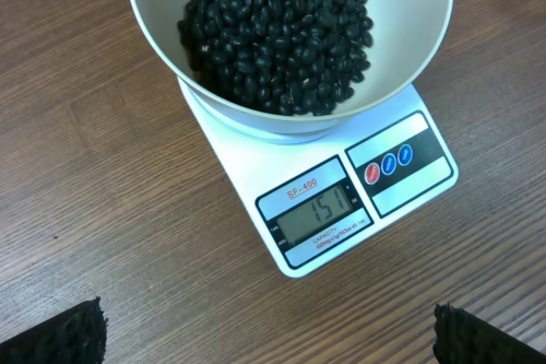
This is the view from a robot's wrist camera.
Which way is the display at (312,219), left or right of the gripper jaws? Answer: Right.
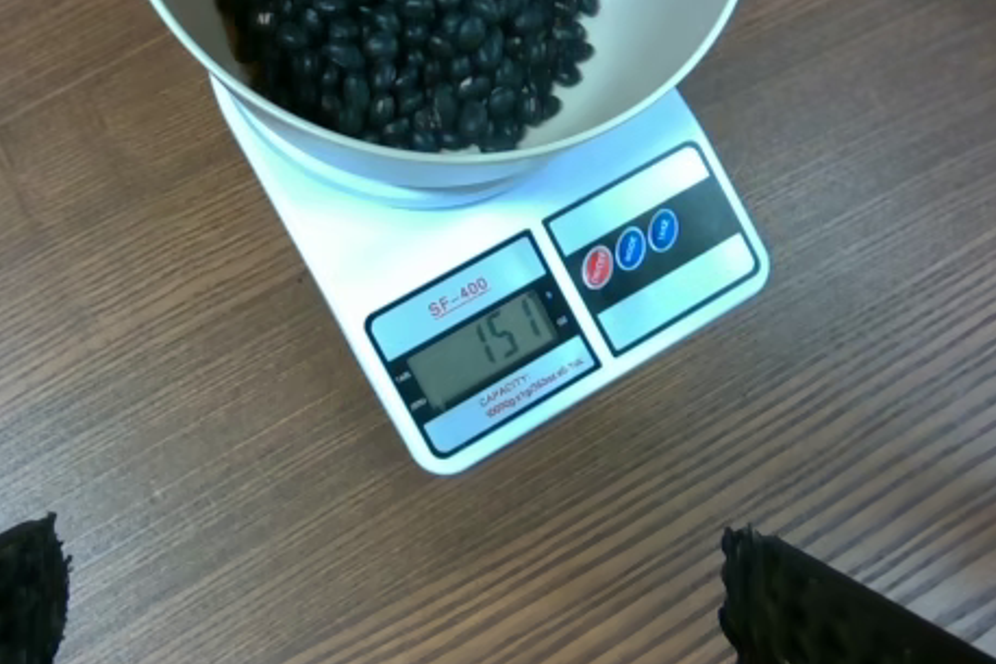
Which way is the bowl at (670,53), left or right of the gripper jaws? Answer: Right.
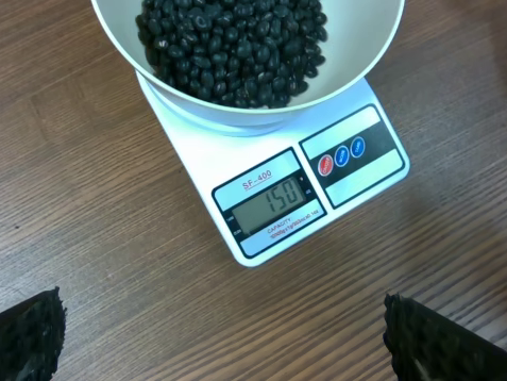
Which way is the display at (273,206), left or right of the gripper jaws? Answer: Right.
